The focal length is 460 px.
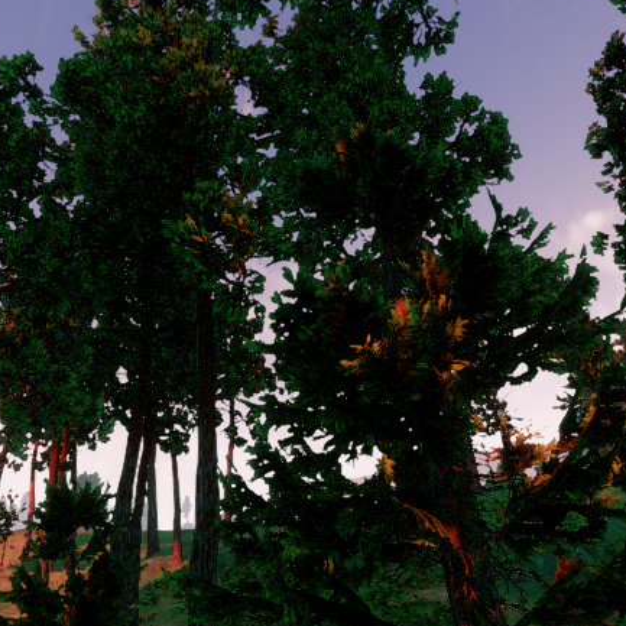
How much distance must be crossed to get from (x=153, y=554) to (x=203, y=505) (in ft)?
123

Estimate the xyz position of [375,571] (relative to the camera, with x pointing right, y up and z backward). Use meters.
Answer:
(0.70, -2.89, -5.24)

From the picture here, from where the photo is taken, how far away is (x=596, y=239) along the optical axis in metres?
20.6

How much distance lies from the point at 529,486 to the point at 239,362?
19.0m

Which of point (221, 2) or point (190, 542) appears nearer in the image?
point (221, 2)

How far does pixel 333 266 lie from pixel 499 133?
888 centimetres

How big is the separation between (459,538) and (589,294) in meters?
3.56

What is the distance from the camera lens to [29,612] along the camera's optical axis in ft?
28.2

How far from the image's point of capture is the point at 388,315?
7246 millimetres

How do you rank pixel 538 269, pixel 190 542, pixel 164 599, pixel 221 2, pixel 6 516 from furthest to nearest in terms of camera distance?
pixel 190 542 → pixel 6 516 → pixel 164 599 → pixel 221 2 → pixel 538 269

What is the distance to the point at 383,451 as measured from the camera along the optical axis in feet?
27.3

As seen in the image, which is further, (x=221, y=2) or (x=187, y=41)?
(x=187, y=41)

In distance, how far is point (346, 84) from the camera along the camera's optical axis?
538 inches

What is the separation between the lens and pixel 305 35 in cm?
1745

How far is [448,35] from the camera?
494 inches

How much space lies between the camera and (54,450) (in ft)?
115

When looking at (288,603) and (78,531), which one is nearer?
(288,603)

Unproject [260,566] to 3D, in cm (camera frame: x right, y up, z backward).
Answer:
(-56, -273, -511)

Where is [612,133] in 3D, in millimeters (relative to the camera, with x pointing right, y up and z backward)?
(14910, 8948, -22411)

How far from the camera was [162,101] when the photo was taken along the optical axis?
56.3 ft

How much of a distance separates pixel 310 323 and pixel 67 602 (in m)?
6.83

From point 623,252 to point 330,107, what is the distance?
15.8m

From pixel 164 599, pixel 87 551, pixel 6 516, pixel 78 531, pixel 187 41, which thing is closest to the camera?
pixel 87 551
